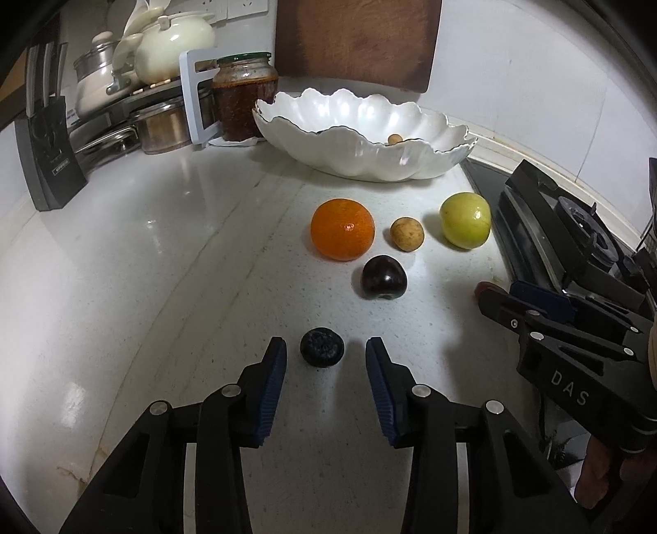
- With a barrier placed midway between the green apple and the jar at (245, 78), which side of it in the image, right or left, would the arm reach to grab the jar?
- left
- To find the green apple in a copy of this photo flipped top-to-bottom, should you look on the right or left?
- right
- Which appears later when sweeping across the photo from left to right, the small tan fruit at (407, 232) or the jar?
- the small tan fruit
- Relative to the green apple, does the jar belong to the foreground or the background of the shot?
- the background
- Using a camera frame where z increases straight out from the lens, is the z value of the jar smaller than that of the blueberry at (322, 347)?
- no
